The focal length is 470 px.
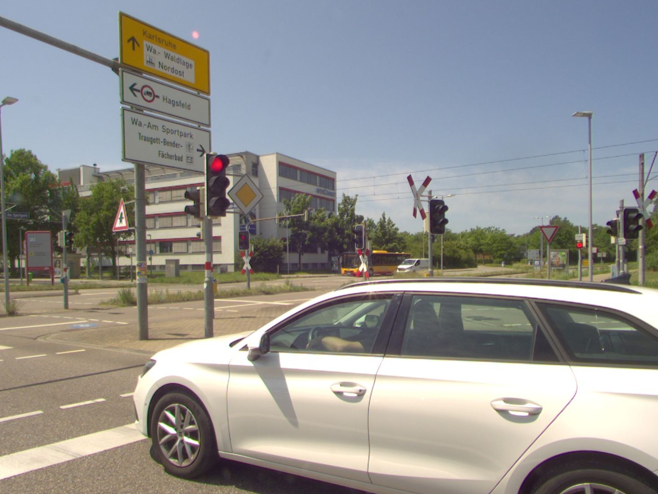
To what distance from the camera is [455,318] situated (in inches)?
110

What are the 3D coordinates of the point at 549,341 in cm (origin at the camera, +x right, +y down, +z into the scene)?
(163, 67, 353)

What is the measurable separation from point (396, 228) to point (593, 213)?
55.0 metres

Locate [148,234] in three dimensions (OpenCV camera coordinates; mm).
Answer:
(-23730, -1549, 61417)

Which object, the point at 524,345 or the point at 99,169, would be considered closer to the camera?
the point at 524,345

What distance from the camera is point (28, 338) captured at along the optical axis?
1050cm

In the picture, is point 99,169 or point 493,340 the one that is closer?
point 493,340

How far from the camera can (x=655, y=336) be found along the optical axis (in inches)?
91.3

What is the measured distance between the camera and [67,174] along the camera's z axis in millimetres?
70481

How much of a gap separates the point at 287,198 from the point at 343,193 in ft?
29.1

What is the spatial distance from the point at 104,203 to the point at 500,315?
51.4 m

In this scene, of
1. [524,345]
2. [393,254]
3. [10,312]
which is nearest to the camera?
[524,345]

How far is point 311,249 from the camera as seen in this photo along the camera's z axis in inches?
2715

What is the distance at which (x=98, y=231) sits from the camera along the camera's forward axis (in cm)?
4751

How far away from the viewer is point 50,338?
34.7 ft

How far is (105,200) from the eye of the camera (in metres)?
47.5

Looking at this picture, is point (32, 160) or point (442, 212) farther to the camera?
point (32, 160)

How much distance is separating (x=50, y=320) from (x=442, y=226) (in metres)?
12.0

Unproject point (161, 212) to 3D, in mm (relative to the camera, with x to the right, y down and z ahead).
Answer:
(-21671, -4226, 60418)

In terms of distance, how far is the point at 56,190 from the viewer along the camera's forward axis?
202 feet

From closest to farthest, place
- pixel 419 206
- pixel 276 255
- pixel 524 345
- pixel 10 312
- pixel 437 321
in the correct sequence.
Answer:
pixel 437 321 → pixel 524 345 → pixel 419 206 → pixel 10 312 → pixel 276 255

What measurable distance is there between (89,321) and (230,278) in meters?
27.1

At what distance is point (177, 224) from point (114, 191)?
39.9 ft
